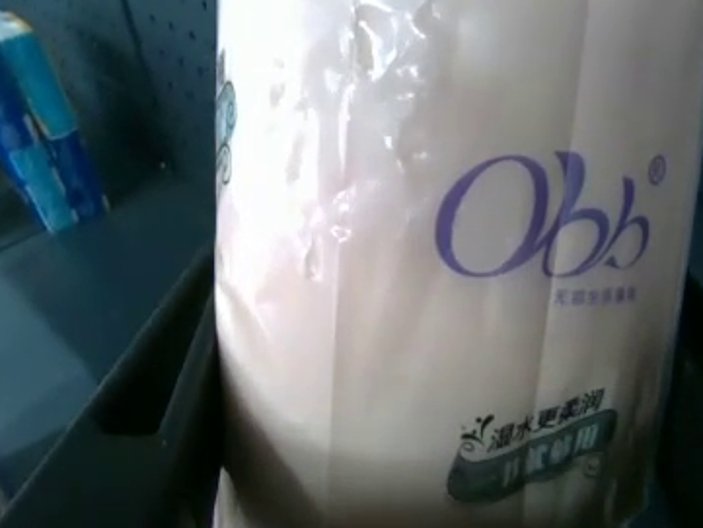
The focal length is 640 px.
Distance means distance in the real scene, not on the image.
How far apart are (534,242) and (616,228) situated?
0.038 ft

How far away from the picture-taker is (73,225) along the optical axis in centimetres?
50.6

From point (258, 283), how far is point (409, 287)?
2.1 centimetres

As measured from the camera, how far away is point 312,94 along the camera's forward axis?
0.07 meters

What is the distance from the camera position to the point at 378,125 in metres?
0.07

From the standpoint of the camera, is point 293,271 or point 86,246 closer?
point 293,271

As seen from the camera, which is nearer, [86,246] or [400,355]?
[400,355]

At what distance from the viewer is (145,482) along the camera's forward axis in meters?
0.07

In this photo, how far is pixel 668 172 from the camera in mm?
79

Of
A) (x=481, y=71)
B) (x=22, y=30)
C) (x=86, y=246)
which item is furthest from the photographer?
(x=86, y=246)

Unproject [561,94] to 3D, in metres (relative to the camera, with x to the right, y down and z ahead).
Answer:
(0.023, -0.019, 0.070)

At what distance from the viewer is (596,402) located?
81 mm

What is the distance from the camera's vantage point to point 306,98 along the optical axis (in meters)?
0.07

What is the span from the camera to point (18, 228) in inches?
19.63

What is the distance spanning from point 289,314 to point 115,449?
0.03 meters

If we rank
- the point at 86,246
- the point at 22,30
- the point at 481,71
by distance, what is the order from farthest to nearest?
the point at 86,246, the point at 22,30, the point at 481,71

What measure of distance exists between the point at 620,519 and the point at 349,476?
0.04 m

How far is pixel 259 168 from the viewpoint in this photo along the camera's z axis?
0.08 metres

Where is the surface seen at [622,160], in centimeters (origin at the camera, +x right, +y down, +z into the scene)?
(3.2, -1.2, 7.4)

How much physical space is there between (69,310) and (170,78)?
7.00 inches

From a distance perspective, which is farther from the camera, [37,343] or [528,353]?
[37,343]

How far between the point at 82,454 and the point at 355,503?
34mm

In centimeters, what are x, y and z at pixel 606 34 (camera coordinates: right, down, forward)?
(2.8, -2.5, 6.9)
